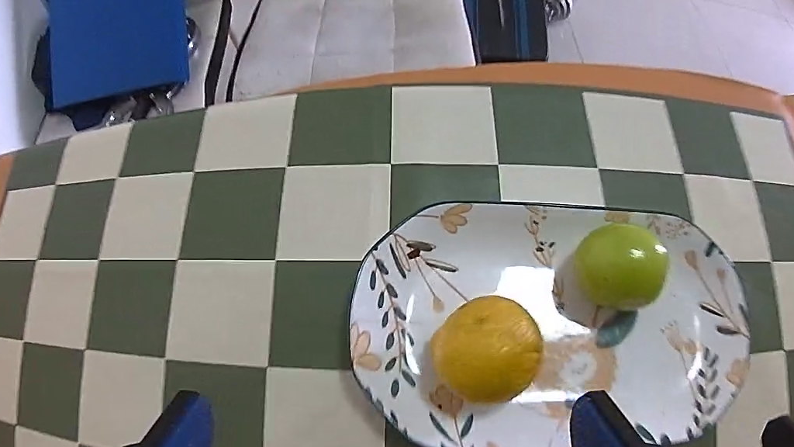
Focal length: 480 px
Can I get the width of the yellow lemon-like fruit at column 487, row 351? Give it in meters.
roughly 0.059 meters
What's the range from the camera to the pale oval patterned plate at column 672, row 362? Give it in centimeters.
roughly 28.5 centimeters
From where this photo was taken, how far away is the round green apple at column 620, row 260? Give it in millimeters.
roughly 262 millimeters
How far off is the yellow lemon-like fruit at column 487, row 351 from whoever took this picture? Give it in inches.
roughly 9.6 inches
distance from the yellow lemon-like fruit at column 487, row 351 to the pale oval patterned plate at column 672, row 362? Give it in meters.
roughly 0.154 meters
